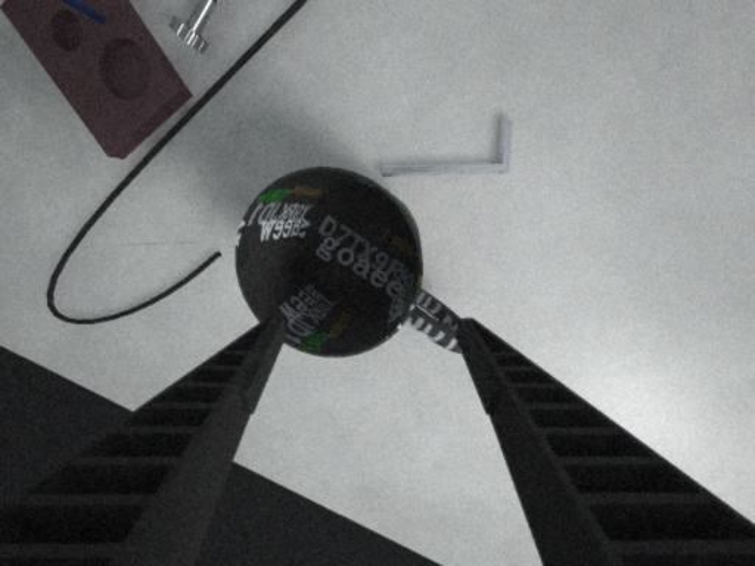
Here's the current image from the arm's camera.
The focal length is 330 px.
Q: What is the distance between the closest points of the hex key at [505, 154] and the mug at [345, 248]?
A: Around 0.6 cm
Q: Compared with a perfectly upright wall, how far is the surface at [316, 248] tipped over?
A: Around 90 degrees
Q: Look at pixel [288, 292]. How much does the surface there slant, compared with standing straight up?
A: Around 1 degree
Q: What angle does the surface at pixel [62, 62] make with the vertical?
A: Around 90 degrees
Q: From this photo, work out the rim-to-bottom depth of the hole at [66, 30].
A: Around 0.9 cm
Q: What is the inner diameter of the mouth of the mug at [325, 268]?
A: Around 8.1 cm
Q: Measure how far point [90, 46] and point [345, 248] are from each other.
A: Around 19.1 cm
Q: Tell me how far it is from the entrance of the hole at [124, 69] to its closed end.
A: Around 0.8 cm
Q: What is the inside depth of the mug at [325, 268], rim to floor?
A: Around 6.9 cm
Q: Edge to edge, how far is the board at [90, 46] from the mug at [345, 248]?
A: Around 9.8 cm
